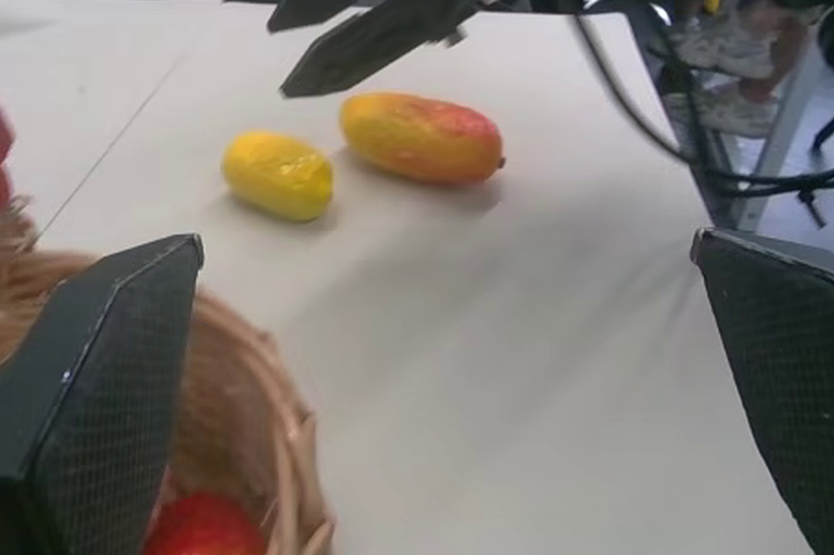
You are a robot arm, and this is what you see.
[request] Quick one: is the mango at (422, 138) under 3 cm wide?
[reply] nope
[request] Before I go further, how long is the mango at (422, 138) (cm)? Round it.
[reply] around 11 cm
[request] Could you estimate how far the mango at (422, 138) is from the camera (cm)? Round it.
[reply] around 45 cm
